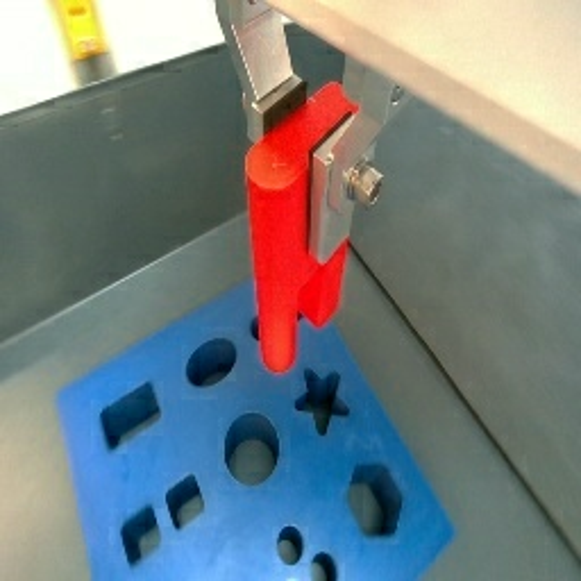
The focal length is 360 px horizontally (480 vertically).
**What's the distance to the surface at 71,452 from the camera position in inches?**
approx. 10.4 inches

**the surface at 327,94 further than 4 inches from cam
Reply YES or NO.**
YES

**How much extra distance from the camera does the surface at 393,536 have compared with the surface at 325,259 in inches?**
approx. 4.4 inches

